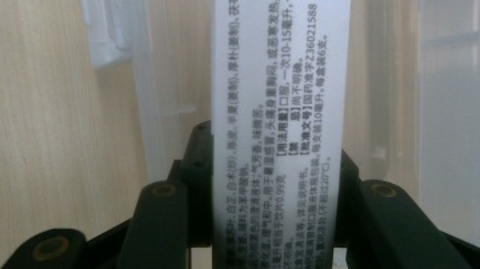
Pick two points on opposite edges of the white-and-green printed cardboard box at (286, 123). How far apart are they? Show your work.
Actual size ≈ 3.1 cm
Edges: (212, 122), (343, 124)
Size in the image = √((343 − 212)² + (124 − 122)²) = 131 px
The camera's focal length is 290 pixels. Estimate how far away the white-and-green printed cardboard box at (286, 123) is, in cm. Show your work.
Depth = focal length × actual size ÷ size in the image = 290 × 3.1 ÷ 131 = 6.9 cm
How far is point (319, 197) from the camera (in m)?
0.072
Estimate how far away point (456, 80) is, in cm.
25.5
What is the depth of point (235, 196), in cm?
7.1
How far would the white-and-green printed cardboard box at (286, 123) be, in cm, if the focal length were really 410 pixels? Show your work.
Depth = focal length × actual size ÷ size in the image = 410 × 3.1 ÷ 131 = 9.7 cm
